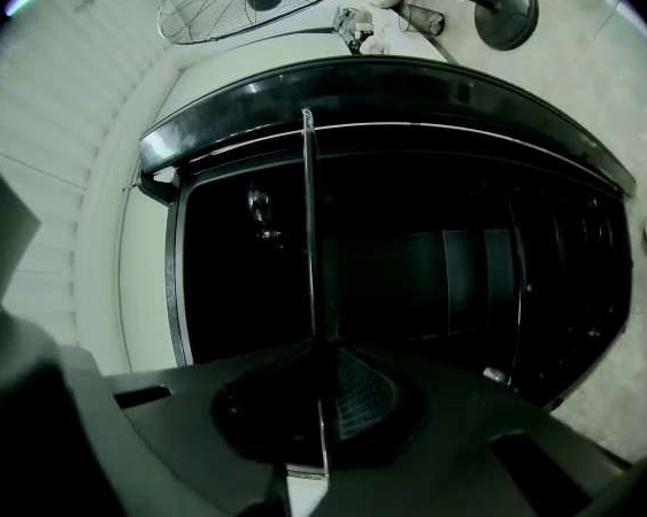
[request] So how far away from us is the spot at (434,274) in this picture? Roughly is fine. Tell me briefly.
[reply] Estimated at 385 mm.
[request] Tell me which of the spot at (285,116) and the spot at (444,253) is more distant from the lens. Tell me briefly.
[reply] the spot at (444,253)
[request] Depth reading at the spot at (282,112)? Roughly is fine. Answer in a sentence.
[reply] That's 104 mm.
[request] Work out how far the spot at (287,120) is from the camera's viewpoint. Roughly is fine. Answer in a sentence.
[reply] It's about 108 mm away.
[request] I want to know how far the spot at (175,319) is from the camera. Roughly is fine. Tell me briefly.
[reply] Close to 147 mm.
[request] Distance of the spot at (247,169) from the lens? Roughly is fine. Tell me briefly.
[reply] Somewhere near 145 mm.
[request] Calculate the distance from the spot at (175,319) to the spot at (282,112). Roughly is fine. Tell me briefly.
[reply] Around 222 mm.
